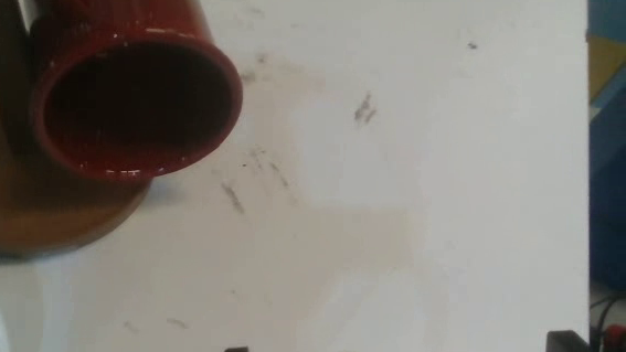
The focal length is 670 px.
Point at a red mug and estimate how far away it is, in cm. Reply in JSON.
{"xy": [138, 97], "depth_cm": 36.9}
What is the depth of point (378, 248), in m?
0.402
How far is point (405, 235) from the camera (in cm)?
40.9
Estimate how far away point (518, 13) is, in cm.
50.3
